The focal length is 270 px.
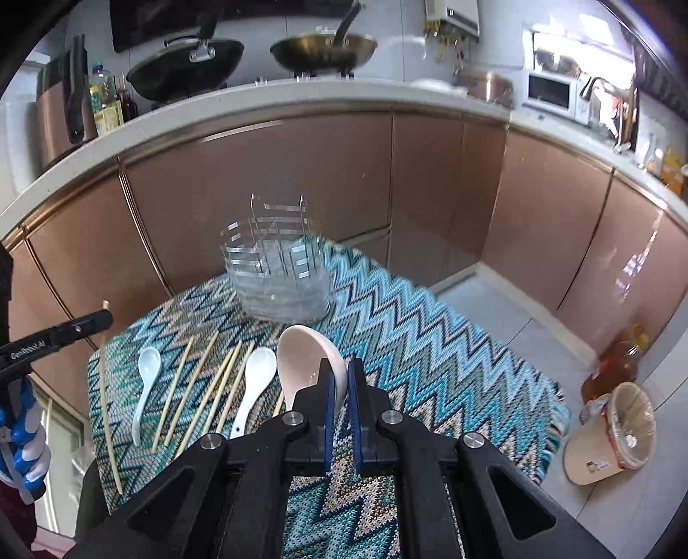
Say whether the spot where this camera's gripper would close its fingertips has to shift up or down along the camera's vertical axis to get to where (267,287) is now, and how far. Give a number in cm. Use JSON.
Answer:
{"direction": "up", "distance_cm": 5.3}

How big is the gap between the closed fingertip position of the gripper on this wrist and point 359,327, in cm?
25.3

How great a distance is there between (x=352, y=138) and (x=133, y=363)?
1.959 ft

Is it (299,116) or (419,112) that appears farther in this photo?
(419,112)

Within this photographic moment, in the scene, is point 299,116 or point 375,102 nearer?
point 299,116

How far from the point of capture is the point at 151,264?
41.3 centimetres

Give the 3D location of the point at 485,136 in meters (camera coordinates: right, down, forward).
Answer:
(0.492, -0.552, 0.669)

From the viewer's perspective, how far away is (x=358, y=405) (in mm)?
85

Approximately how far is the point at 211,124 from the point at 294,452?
47.5 centimetres

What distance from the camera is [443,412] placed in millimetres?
272

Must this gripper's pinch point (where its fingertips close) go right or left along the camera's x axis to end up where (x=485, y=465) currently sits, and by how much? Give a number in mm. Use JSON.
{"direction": "right", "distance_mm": 38}

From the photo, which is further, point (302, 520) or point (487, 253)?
point (487, 253)

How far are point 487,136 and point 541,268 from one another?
21.79 inches

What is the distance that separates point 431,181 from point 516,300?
0.721m

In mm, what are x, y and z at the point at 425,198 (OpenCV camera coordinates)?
(249, -295, 703)

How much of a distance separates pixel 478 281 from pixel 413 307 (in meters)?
0.936

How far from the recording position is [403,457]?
61 mm

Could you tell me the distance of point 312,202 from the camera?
1.757 feet

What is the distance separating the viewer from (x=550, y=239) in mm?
749

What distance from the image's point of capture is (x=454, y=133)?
23.78 inches

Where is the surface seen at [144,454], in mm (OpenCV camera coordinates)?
(-250, 198, 224)

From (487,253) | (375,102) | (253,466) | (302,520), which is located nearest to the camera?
(253,466)

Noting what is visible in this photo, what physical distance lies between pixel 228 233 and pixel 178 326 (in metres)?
0.204

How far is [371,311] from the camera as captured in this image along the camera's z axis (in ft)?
1.321

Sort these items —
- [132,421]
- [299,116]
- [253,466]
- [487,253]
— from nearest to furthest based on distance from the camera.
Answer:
[253,466] → [132,421] → [299,116] → [487,253]

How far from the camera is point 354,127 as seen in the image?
18.50 inches

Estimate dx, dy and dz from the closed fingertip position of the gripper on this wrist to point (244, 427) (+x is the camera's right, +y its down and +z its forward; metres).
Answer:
(-0.109, 0.107, 0.130)
